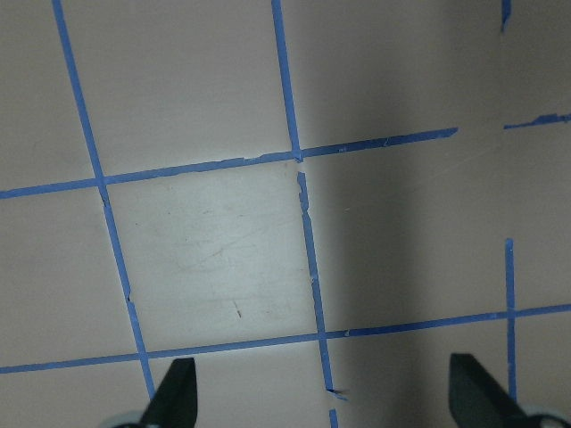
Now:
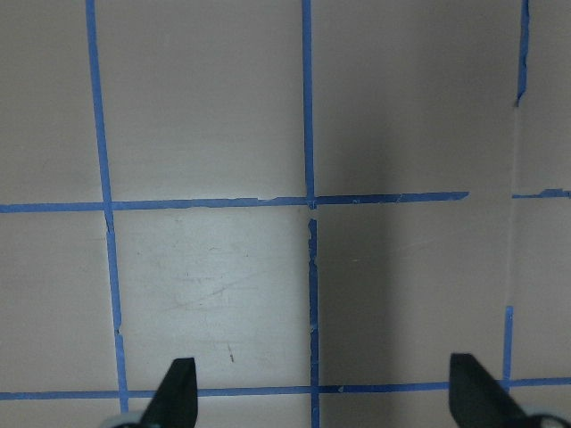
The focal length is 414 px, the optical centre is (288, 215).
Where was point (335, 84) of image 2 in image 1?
[308, 30]
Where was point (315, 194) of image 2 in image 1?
[300, 147]
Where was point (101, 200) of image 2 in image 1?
[93, 176]
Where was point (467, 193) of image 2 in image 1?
[457, 128]
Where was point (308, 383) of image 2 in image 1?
[314, 331]
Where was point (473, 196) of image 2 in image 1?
[463, 131]
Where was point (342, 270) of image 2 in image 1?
[336, 220]
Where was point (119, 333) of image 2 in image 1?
[129, 300]
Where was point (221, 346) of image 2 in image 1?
[228, 304]
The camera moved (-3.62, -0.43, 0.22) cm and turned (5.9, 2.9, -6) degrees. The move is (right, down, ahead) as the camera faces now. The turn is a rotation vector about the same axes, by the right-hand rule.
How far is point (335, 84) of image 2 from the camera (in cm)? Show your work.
Match in image 1: (308, 30)
Lens distortion: small
With the camera's turn undone = (308, 30) rotated by (-5.9, -2.9, 6) degrees = (303, 81)
Shift in x = 303 - 335 = -32 px
Pixels from centre = 303 - 288 = 15 px
Depth = (focal length * move right - pixels from centre * move ahead) / shift = (414 * (-3.62) - 15 * 0.22) / (-32) = (-1498.68 - 3.3) / (-32) = -1501.98 / (-32) = 46.9 cm
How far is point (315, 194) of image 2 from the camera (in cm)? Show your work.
Match in image 1: (300, 147)
Lens distortion: small
With the camera's turn undone = (300, 147) rotated by (-5.9, -2.9, 6) degrees = (284, 191)
Shift in x = 284 - 315 = -31 px
Pixels from centre = 284 - 288 = -4 px
Depth = (focal length * move right - pixels from centre * move ahead) / shift = (414 * (-3.62) - (-4) * 0.22) / (-31) = (-1498.68 - (-0.88)) / (-31) = -1497.8 / (-31) = 48.3 cm
